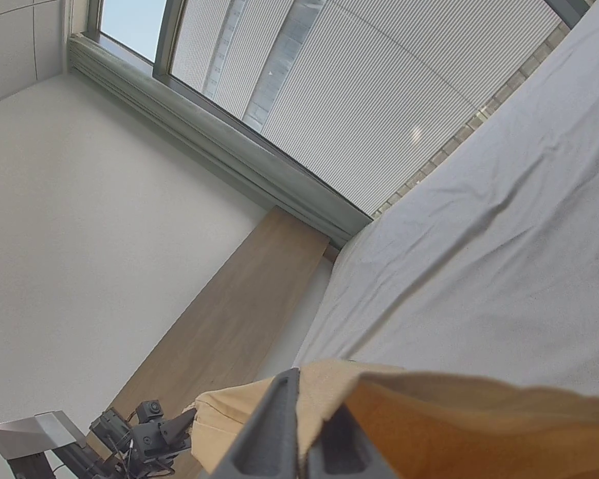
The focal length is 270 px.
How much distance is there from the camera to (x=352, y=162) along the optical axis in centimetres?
135.3

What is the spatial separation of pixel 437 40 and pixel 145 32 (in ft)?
5.806

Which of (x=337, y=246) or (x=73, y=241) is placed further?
(x=337, y=246)

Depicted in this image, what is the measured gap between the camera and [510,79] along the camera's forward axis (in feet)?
2.615

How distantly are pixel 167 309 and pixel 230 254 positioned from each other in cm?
43.0

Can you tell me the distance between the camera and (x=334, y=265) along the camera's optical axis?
145.4cm

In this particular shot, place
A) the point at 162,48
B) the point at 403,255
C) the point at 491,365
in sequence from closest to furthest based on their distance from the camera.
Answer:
1. the point at 491,365
2. the point at 403,255
3. the point at 162,48

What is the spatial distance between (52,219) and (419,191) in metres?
1.705

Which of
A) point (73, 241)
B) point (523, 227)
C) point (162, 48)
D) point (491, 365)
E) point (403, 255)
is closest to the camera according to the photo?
point (491, 365)

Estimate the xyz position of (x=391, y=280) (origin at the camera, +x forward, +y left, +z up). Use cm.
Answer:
(78.7, -27.8, -12.5)

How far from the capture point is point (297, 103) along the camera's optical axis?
128.1 centimetres

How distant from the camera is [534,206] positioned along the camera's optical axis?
0.410 metres

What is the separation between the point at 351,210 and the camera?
1.426m

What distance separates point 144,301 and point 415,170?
138.4 centimetres

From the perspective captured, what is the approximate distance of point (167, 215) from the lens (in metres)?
1.314

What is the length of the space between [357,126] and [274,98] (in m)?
0.469

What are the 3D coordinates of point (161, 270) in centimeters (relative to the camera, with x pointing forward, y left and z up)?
(114.2, 63.3, -14.3)

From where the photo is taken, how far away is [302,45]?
1083 millimetres

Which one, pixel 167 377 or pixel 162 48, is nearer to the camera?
pixel 167 377

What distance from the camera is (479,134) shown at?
0.816 metres

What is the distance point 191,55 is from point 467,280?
1.762 m

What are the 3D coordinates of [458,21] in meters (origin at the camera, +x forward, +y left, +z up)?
(0.759, -0.628, 0.847)

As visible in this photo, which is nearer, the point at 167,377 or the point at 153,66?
the point at 167,377
